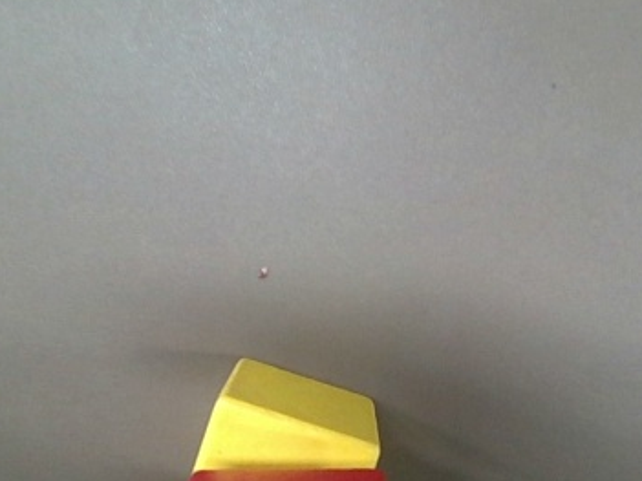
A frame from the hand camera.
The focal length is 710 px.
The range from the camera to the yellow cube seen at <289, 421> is 8.0 in.
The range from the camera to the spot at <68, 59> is 9.5 in.
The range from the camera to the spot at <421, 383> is 9.8 in.
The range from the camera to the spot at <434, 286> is 9.6 in.
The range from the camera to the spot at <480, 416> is 9.8 in.
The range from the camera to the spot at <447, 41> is 9.4 in.
